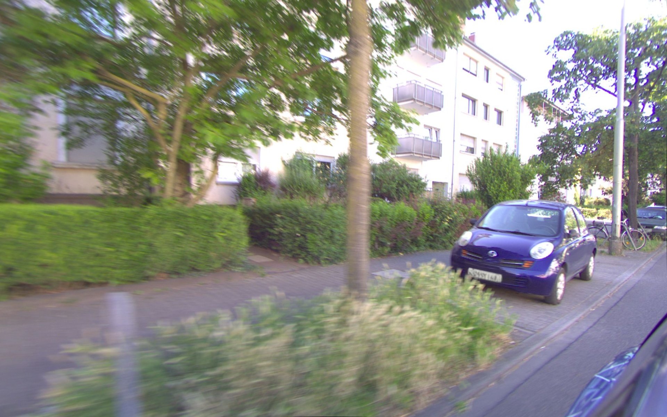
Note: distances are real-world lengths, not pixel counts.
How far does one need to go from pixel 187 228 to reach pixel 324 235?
112 inches

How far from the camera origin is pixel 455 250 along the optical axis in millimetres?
5933

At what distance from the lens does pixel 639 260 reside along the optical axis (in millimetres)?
9385

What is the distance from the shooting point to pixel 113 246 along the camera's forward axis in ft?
14.9

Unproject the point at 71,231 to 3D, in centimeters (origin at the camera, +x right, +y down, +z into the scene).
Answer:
(-315, 32, 421)

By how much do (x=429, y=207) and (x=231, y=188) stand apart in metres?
7.35

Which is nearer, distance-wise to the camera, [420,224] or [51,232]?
[51,232]

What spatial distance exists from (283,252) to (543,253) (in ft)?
15.0

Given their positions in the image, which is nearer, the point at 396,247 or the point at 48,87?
the point at 48,87

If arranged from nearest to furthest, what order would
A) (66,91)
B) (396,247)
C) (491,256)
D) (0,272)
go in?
(0,272) < (66,91) < (491,256) < (396,247)

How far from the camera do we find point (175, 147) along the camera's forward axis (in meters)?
5.49

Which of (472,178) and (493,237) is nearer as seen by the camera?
(493,237)

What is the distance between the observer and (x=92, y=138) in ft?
27.5

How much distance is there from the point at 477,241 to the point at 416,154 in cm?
1411

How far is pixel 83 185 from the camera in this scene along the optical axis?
32.8 feet

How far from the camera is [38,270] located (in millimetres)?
4039

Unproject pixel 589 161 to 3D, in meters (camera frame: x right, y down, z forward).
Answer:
(9.83, -1.58, 13.03)

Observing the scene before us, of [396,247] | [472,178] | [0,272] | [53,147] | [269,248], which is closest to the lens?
[0,272]

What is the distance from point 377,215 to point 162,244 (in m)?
4.84

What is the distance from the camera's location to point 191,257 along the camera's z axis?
525cm

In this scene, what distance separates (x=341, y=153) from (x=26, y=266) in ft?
40.5

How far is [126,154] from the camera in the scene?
306 inches

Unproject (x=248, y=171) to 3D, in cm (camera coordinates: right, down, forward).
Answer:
(-274, -107, 1170)
